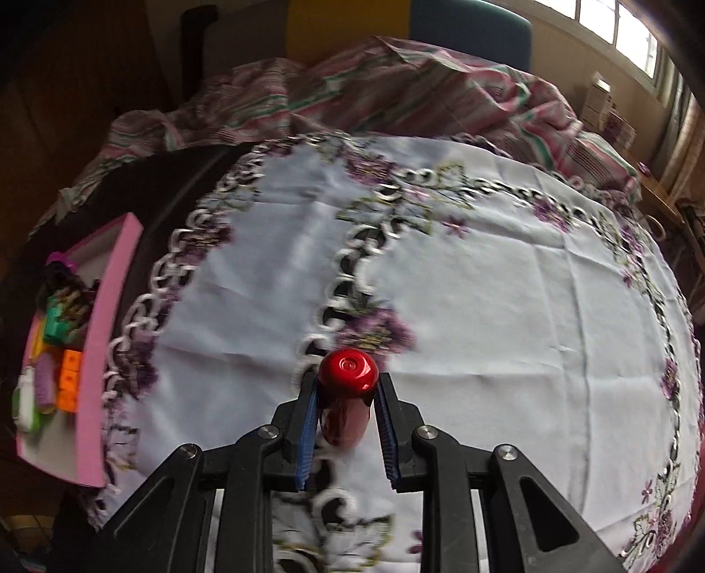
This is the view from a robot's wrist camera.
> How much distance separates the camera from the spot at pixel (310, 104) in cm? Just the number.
46.2
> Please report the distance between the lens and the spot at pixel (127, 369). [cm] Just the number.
17.2
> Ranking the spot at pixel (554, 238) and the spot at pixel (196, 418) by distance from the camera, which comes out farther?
spot at pixel (554, 238)
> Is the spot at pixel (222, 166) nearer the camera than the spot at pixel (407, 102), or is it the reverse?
spot at pixel (222, 166)
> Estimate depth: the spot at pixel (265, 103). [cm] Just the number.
44.7
